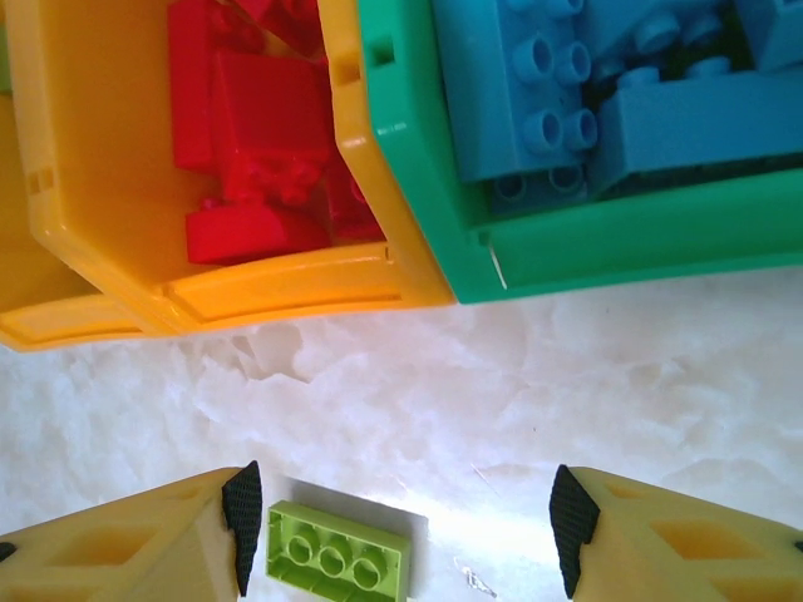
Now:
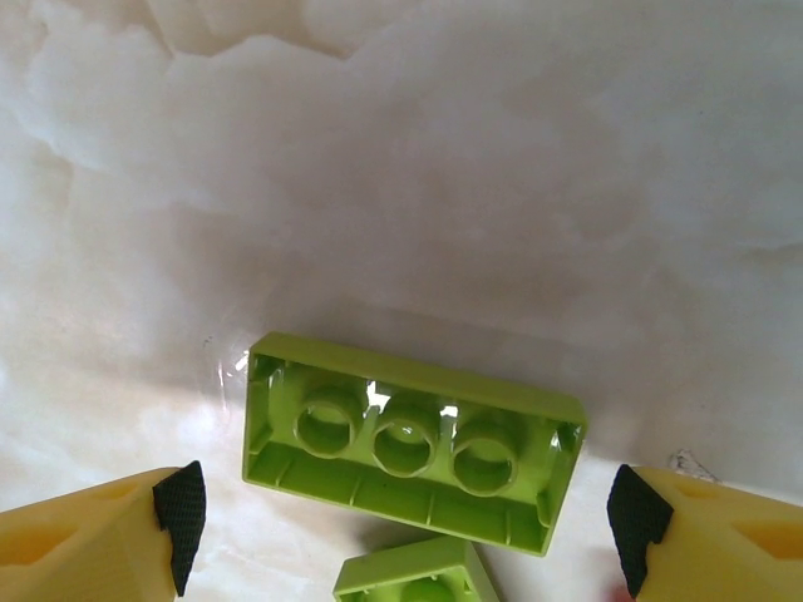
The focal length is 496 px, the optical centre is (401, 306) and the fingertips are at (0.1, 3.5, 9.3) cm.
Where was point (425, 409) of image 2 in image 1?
[341, 542]
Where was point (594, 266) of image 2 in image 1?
[412, 473]
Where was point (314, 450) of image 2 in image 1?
[295, 561]
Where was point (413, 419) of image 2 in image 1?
[336, 547]
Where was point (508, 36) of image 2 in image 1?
[365, 376]
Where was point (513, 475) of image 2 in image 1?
[379, 580]
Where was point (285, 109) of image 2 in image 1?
[287, 401]
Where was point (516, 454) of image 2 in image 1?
[381, 569]
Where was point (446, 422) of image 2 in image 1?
[350, 549]
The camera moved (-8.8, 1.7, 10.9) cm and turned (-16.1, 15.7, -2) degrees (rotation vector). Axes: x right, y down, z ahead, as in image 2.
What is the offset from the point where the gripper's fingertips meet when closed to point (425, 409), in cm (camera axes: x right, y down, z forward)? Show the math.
Same point in image 1: (341, 542)
Lens distortion: small
Without the rotation = (341, 542) rotated by (16.1, -15.7, 2) degrees = (200, 393)
Disparity in x = 200 − 425 = -225 px
Pixels from centre = 200 − 401 = -201 px
Depth = (focal length × move right − pixels from centre × move ahead) ÷ disparity = (496 × (-8.8) − (-201) × 10.9) ÷ (-225) = (-4364.8 − (-2190.9)) ÷ (-225) = -2173.9 ÷ (-225) = 9.7 cm
Right of the camera = (x − centre x) × depth ÷ focal length = (425 − 401) × 9.7 ÷ 496 = 0.5 cm
Down from the camera = (y − centre y) × depth ÷ focal length = (409 − 306) × 9.7 ÷ 496 = 2.0 cm
Offset = (right, down, depth) − fingertips = (0.5, 2.0, 9.7) − (0.1, 3.5, 9.3) = (0.4, -1.5, 0.4) cm
If I closed now, would that point be between the fingertips? maybe
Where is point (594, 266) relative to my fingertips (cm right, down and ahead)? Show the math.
Same point in image 1: (412, 473)
Lens distortion: small
Without the rotation = (412, 473) rotated by (16.1, -15.7, 2) degrees = (272, 328)
Disparity in x = 272 − 594 = -322 px
Pixels from centre = 272 − 401 = -129 px
Depth = (focal length × move right − pixels from centre × move ahead) ÷ disparity = (496 × (-8.8) − (-129) × 10.9) ÷ (-322) = (-4364.8 − (-1406.1)) ÷ (-322) = -2958.7 ÷ (-322) = 9.2 cm
Right of the camera = (x − centre x) × depth ÷ focal length = (594 − 401) × 9.2 ÷ 496 = 3.6 cm
Down from the camera = (y − centre y) × depth ÷ focal length = (266 − 306) × 9.2 ÷ 496 = -0.7 cm
Offset = (right, down, depth) − fingertips = (3.6, -0.7, 9.2) − (0.1, 3.5, 9.3) = (3.5, -4.2, -0.1) cm
If I closed now, would that point be between the fingertips? no
